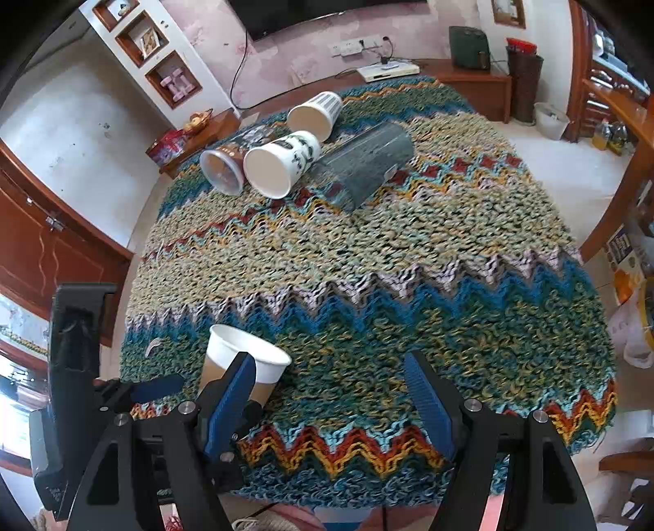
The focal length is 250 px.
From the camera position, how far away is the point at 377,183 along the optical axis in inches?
9.20

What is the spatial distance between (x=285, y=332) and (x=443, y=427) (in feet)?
0.59

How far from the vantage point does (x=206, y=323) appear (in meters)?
0.27

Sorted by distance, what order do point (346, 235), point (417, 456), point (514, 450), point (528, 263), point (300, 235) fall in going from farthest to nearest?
point (300, 235)
point (346, 235)
point (528, 263)
point (417, 456)
point (514, 450)

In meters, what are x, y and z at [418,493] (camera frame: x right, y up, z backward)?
(0.067, -0.156, -0.136)

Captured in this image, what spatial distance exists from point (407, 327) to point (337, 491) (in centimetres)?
14.9

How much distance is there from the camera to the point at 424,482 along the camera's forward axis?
0.455ft

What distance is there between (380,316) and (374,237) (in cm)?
7.9

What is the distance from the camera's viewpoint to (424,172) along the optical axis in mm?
253

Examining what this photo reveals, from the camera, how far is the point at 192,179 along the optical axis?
0.45m

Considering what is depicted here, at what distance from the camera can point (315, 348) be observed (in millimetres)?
215

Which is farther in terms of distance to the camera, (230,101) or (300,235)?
(230,101)

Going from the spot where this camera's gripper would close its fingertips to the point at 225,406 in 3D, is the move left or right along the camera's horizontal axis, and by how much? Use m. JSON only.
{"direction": "left", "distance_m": 0.040}

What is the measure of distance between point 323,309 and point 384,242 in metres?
0.09

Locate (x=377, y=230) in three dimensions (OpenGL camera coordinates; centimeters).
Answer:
(4.6, 5.8, -24.3)

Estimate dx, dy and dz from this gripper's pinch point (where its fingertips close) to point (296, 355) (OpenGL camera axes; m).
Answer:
(-0.031, -0.023, -0.088)

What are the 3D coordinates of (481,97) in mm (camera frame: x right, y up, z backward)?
(872, 1115, -945)

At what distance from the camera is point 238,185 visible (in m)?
0.34

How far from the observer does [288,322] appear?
0.770 ft

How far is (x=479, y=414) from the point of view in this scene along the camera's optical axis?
6.8cm

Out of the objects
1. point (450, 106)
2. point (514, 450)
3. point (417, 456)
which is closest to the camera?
point (514, 450)

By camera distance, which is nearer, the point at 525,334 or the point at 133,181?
the point at 525,334

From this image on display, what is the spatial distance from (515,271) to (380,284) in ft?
0.42

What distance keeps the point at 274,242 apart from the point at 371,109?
0.29m

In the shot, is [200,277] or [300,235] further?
[200,277]

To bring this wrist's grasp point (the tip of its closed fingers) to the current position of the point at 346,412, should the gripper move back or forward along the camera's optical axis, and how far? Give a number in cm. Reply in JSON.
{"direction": "forward", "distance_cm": 5.4}

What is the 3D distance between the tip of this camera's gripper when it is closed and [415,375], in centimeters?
4.5
